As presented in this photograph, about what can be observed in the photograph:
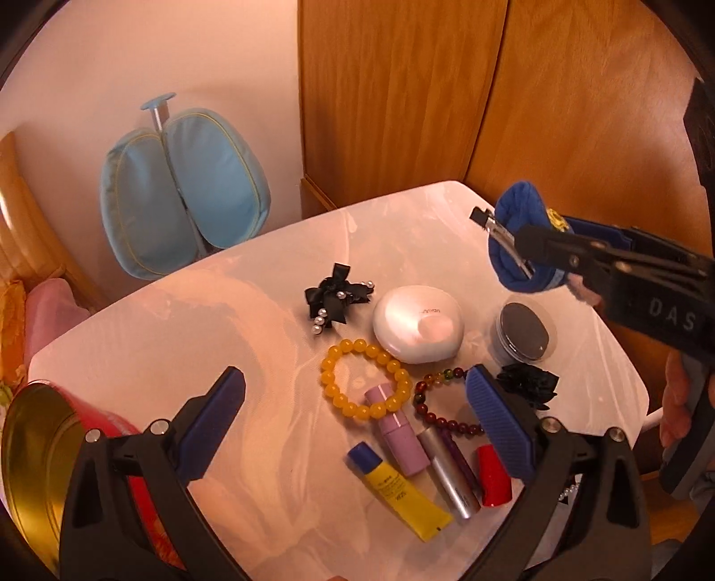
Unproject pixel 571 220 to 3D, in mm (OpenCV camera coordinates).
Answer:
(141, -47, 133)

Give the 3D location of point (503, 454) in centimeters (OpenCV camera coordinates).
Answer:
(5.0, 5.5, 7.1)

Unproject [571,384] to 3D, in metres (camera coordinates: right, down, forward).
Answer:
(0.235, 0.099, 0.216)

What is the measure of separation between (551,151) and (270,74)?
0.884m

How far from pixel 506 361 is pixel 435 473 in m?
0.129

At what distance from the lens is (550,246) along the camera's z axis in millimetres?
104

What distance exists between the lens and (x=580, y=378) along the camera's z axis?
0.718ft

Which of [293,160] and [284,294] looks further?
[293,160]

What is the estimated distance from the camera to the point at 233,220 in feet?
2.103

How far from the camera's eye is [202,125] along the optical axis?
470 millimetres

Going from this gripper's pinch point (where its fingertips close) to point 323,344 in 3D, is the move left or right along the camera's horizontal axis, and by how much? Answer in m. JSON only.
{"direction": "left", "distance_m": 0.028}

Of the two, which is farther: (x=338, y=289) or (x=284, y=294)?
(x=284, y=294)

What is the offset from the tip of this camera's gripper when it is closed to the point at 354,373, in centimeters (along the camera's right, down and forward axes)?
(0.0, 3.3, 9.5)

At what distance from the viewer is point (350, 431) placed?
0.196 meters

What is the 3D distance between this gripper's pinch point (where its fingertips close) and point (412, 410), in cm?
10.9

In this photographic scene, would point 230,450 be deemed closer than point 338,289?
Yes

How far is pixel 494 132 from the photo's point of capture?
345 millimetres

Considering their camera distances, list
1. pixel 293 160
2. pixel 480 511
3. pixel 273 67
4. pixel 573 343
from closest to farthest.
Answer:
1. pixel 480 511
2. pixel 573 343
3. pixel 273 67
4. pixel 293 160

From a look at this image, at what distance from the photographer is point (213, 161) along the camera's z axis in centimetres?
53.0

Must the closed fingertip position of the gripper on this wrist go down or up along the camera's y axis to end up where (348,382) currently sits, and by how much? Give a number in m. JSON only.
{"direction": "down", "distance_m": 0.040}

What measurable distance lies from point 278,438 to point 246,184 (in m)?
0.585

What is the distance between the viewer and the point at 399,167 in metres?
0.560

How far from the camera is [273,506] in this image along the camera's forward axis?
0.155 meters

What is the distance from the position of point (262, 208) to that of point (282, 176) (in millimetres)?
481

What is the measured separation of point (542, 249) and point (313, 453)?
0.204 metres

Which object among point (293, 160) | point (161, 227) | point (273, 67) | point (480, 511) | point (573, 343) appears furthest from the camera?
point (293, 160)

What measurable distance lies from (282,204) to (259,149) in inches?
11.89
